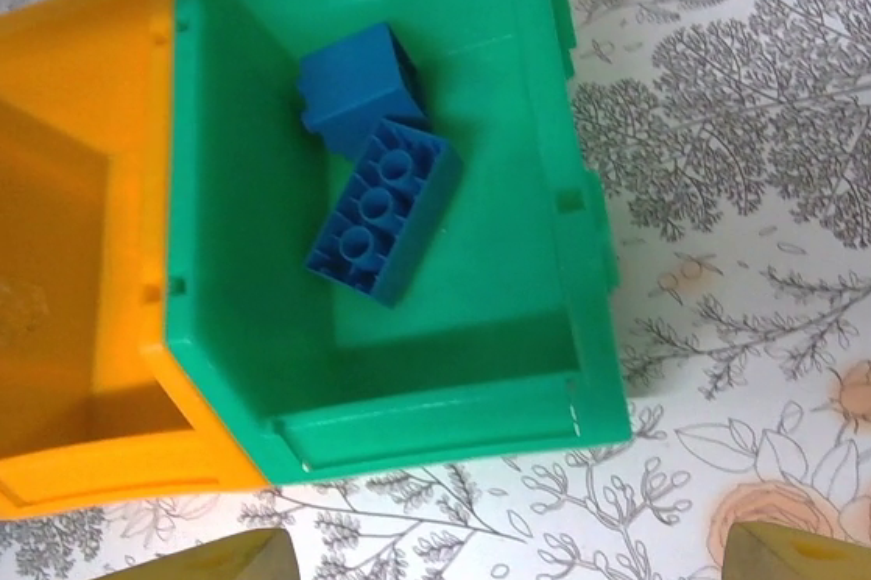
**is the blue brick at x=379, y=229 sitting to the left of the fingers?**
yes

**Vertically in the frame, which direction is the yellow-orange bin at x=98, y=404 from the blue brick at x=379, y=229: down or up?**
down

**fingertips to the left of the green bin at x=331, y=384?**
no

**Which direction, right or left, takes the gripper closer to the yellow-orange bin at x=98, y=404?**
left

